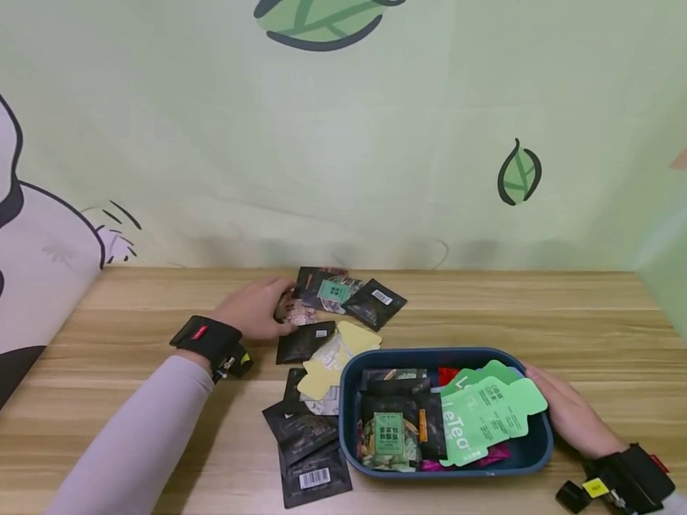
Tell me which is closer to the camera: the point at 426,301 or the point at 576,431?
the point at 576,431

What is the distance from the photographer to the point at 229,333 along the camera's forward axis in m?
0.479

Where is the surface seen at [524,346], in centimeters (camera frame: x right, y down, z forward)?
(27.8, 15.3, 55.5)

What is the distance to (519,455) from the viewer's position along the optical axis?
0.433m

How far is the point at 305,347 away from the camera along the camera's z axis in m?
0.575

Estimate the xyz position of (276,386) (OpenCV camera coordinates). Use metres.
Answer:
(-0.094, 0.204, 0.532)

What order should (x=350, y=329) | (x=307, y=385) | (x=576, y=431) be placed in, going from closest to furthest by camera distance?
(x=576, y=431), (x=307, y=385), (x=350, y=329)

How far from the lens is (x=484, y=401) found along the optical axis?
0.436m

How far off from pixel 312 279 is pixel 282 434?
0.278 meters

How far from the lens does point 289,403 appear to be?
0.511m

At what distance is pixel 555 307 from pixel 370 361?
350 millimetres

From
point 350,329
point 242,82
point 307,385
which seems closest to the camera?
point 242,82

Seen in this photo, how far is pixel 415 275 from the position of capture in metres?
0.684

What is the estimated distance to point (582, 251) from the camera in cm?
61.9

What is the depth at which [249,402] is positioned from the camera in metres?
0.518

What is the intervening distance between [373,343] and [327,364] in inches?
3.12

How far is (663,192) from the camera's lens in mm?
507

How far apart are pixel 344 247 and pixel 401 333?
19.3cm

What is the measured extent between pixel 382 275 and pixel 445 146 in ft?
0.932

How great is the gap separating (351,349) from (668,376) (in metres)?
0.465

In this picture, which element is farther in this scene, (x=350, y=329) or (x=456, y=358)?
(x=350, y=329)

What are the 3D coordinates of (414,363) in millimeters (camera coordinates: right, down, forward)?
(100, 166, 516)

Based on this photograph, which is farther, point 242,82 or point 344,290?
point 344,290
